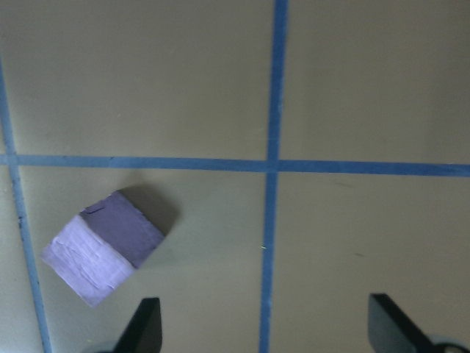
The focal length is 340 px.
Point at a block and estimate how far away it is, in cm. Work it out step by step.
Position in the image: (106, 242)
Opposite edges: (66, 282), (137, 210)
Span in the image = √((137 - 66)² + (282 - 210)²) = 101 px
Real span ≈ 7.9 cm
Distance = focal length × real span / span in the image = 340 × 7.9 / 101 = 26.6 cm
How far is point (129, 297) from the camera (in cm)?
33.5
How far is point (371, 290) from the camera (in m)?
0.296
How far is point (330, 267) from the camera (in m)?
0.295
